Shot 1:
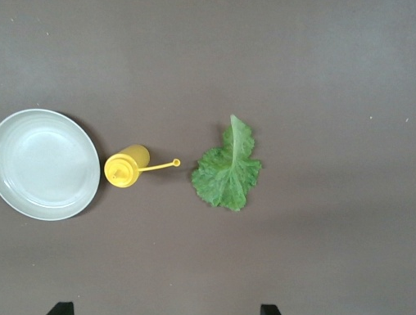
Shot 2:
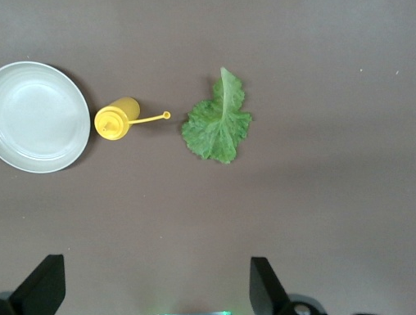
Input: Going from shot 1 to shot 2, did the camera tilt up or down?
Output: down
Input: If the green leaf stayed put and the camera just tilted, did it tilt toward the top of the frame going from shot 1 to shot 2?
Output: no
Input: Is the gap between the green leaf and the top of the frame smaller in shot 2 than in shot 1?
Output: yes
